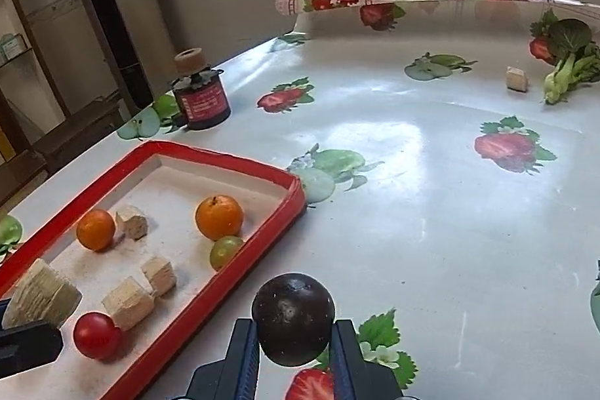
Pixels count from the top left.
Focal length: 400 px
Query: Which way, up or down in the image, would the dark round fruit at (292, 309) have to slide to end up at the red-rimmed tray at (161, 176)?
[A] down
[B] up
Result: [B] up
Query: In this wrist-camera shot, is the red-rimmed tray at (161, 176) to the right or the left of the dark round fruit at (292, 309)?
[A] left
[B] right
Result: [A] left
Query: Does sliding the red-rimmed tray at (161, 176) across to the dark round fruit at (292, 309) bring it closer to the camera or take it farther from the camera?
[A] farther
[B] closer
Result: [B] closer
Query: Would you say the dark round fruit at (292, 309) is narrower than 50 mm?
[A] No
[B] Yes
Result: [B] Yes
